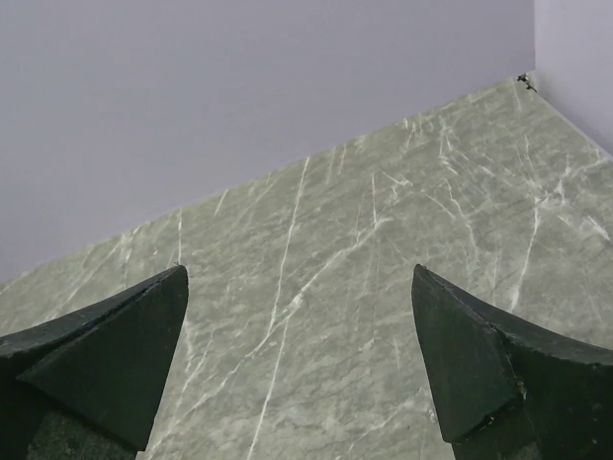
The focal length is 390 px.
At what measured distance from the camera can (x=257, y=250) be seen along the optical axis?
0.53 m

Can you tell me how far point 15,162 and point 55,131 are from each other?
0.10 metres

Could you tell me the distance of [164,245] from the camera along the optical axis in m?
0.62

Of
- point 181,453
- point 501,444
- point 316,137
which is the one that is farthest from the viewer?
point 316,137

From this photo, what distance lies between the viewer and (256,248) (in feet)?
1.75

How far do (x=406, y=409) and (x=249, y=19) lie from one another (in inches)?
18.81

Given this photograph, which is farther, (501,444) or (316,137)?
(316,137)

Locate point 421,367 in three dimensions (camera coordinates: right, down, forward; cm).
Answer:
(10.2, 12.1, 34.1)

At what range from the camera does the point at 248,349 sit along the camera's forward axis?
1.400ft

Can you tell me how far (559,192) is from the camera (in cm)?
40.4

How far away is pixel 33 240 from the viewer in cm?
71.1

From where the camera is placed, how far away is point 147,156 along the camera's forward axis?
0.61 m

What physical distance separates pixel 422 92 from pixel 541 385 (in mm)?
579

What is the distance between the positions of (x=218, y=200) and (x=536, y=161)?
460mm

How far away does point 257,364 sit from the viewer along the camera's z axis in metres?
0.41

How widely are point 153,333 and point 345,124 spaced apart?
1.743 feet

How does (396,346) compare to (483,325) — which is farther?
(396,346)

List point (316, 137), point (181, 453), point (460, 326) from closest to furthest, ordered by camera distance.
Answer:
1. point (460, 326)
2. point (181, 453)
3. point (316, 137)

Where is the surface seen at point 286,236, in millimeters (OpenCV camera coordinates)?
(-27, 9, 524)

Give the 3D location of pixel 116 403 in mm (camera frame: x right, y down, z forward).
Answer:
(-48, 44, 99)

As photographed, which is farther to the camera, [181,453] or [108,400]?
[181,453]

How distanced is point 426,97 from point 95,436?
0.60 m

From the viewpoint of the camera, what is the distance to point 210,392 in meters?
0.41
